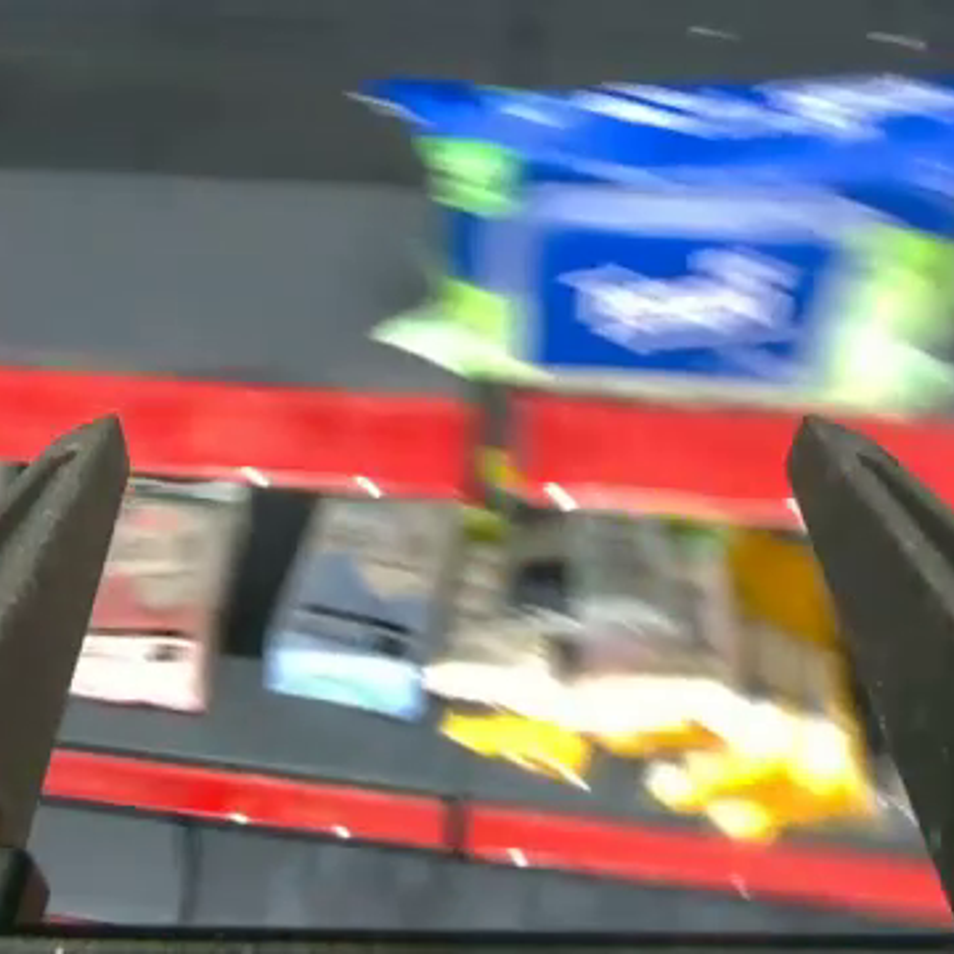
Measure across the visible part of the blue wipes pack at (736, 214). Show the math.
Real span: about 9.3 cm
Edge pixels: (735, 86), (739, 383)
Span in the image = sqrt((739 - 735)^2 + (383 - 86)^2) = 297 px
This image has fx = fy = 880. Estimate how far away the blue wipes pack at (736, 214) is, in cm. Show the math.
Depth = focal length * real span / span in the image = 880 * 9.3 / 297 = 27.6 cm
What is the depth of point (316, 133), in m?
0.476
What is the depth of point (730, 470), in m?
0.321
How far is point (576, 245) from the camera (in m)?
0.273
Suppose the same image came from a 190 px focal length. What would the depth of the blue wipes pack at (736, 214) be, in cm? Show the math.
Depth = focal length * real span / span in the image = 190 * 9.3 / 297 = 5.9 cm
